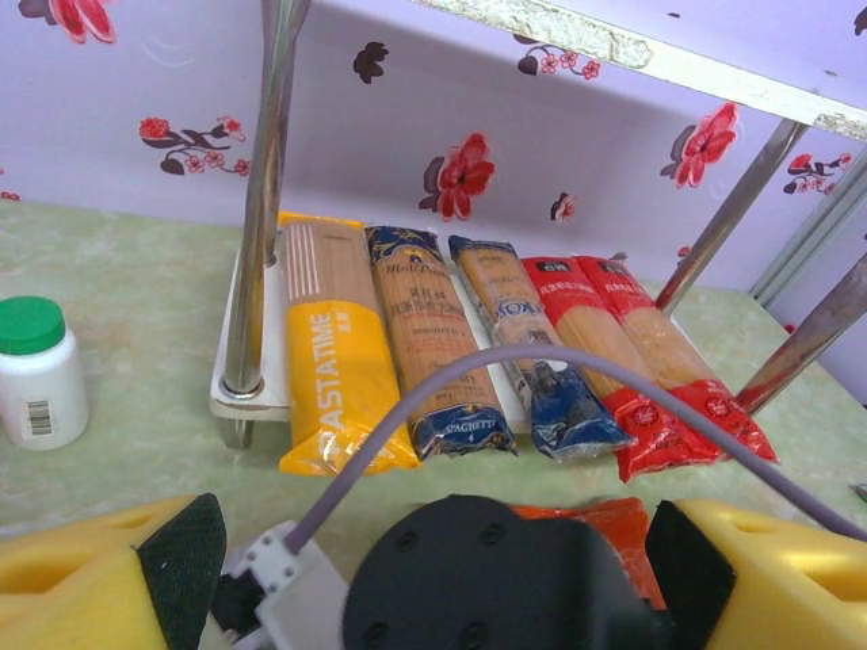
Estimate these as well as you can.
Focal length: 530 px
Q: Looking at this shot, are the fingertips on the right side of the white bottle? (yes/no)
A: yes
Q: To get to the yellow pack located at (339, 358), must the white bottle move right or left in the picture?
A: right
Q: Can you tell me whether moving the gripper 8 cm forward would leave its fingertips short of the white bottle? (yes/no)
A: yes
